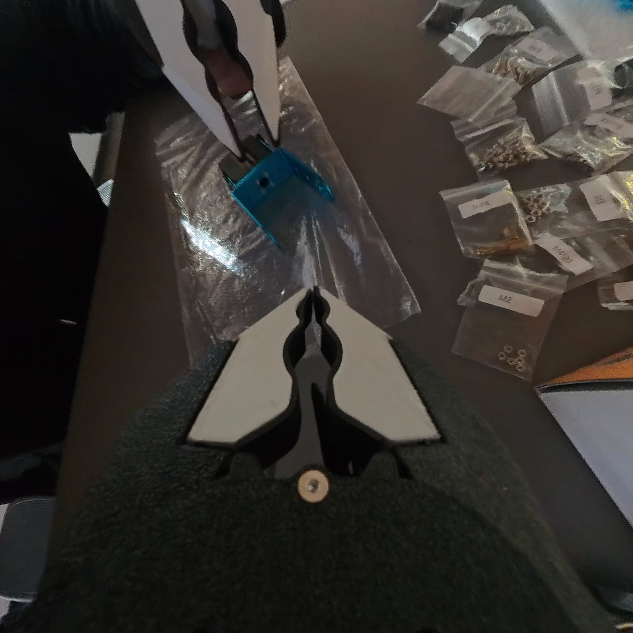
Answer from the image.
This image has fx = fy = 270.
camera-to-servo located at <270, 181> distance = 22.9 centimetres.
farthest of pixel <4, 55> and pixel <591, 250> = Pixel <4, 55>.
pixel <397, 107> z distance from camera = 22.2 centimetres.
